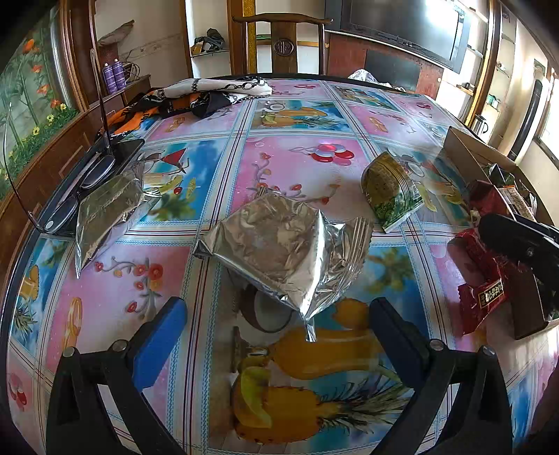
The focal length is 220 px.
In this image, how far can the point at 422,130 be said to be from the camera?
0.280 meters

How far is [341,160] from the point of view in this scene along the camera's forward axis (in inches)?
7.74

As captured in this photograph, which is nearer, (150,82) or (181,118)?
(181,118)

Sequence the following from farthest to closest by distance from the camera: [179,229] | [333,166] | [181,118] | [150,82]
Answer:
[150,82] → [181,118] → [333,166] → [179,229]

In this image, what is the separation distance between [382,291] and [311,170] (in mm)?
118

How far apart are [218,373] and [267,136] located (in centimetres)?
22.6

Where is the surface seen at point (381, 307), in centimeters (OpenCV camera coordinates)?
(5.1, 3.5, 9.4)

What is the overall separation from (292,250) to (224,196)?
0.087 meters

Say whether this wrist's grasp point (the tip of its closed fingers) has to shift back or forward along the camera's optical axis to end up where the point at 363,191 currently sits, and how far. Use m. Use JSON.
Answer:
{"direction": "forward", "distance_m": 0.036}

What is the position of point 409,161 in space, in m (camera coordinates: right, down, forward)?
(0.154, -0.087, 0.207)

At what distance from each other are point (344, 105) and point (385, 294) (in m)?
0.323

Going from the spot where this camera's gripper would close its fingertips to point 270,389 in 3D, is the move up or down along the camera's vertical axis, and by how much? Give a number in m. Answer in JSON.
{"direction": "down", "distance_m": 0.042}

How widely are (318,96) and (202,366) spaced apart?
41.6 cm

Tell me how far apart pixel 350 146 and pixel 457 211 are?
138 mm

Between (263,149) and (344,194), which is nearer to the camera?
(344,194)

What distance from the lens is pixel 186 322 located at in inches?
4.19

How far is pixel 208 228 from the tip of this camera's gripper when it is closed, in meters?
0.065

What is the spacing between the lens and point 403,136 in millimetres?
249

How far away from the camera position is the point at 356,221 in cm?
11.7

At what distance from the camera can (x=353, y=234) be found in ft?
0.374

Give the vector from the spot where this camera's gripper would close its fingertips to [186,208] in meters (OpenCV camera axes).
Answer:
(-0.073, -0.057, 0.028)

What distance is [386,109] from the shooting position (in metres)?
0.320

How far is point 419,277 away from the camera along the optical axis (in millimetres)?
123

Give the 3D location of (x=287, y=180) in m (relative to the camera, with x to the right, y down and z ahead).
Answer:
(0.008, -0.047, 0.177)

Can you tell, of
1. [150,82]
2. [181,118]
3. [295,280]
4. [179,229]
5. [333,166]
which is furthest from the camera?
[150,82]

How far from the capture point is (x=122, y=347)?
0.061 meters

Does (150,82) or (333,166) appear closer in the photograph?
(333,166)
